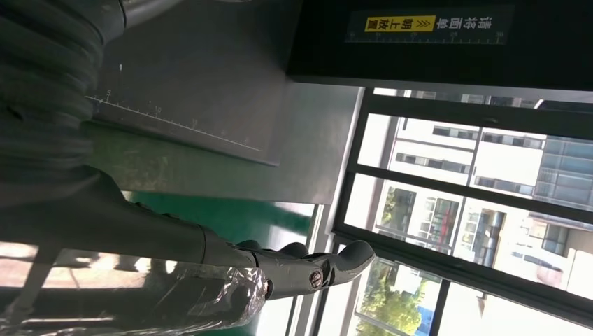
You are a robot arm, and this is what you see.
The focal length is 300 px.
How much distance separates the camera from pixel (432,59)? Give it in centimeters.
37.2 cm

Could you estimate how far pixel (461,78) is from the camera? Give it in centimeters.
35.5 cm

Say the depth of pixel (290,57). Give it in centimeters.
47.3 cm

